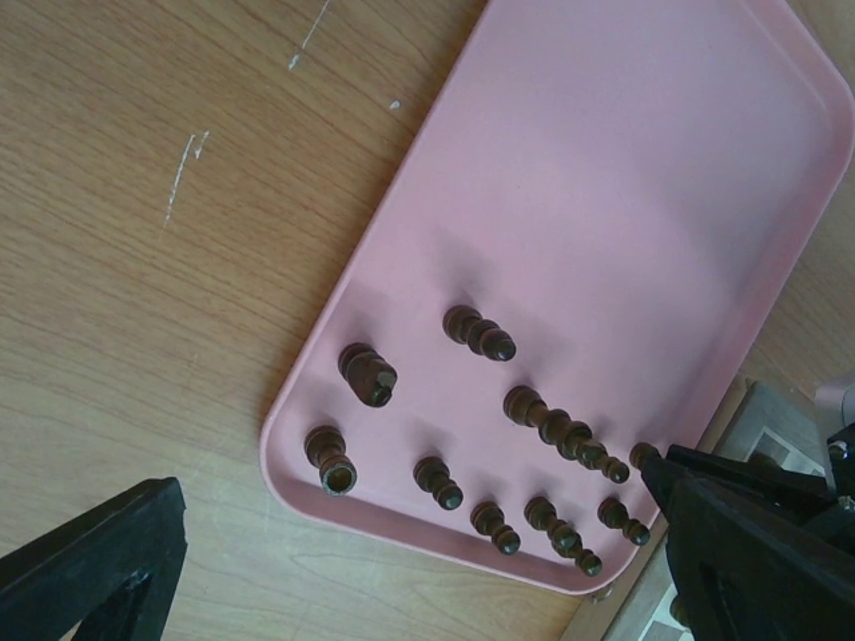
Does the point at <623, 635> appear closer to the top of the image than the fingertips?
No
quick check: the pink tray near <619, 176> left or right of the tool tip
Right
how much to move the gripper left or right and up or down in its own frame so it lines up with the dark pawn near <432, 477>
0.3cm right; 8.8cm down
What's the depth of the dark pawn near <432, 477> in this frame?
23.1cm
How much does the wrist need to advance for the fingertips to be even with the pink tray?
18.0cm
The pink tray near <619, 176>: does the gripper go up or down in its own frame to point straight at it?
Up
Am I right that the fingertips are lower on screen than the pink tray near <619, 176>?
Yes
